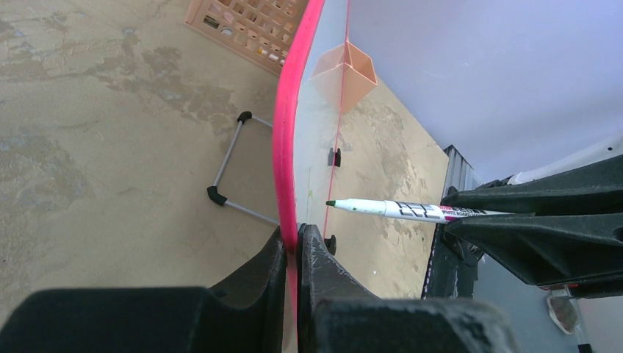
Input: Under 40 millimeters from my fingertips to the marker?
Output: No.
